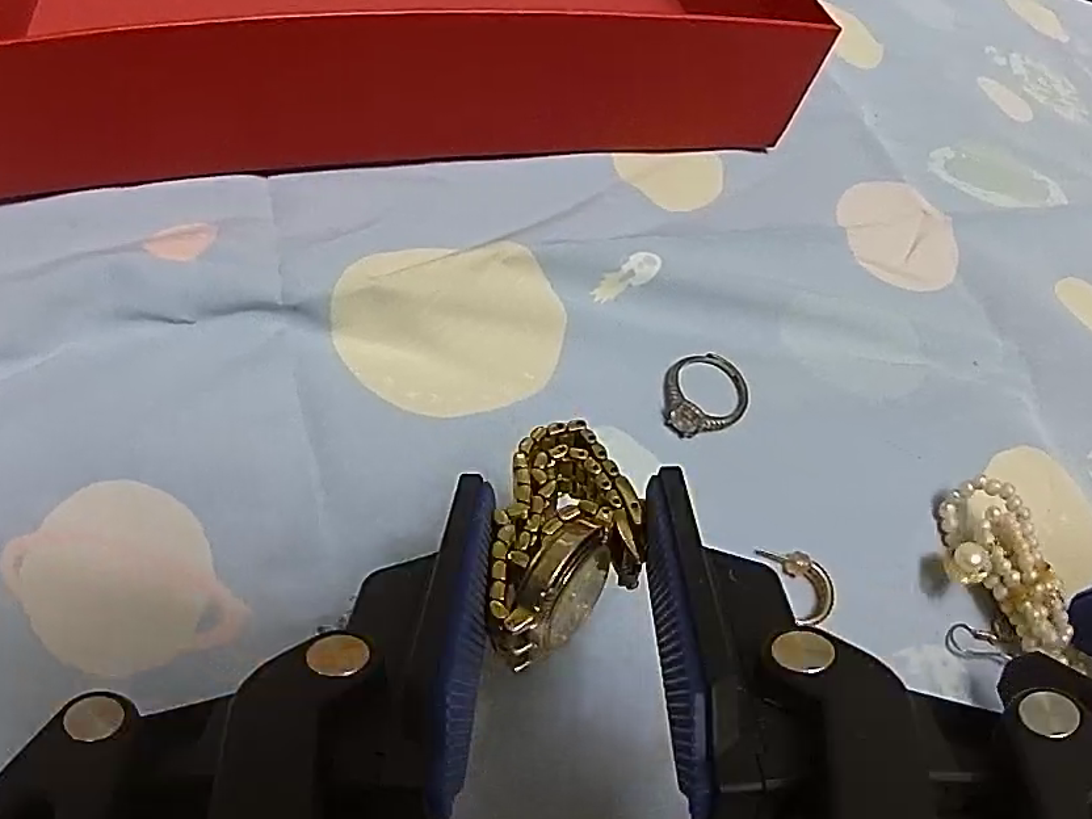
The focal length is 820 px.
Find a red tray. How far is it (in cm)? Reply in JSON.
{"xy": [364, 24], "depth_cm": 16.9}
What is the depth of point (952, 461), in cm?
19.6
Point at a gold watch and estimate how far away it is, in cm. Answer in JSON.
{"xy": [568, 528], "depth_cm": 11.8}
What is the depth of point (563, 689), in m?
0.142
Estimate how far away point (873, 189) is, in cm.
25.7
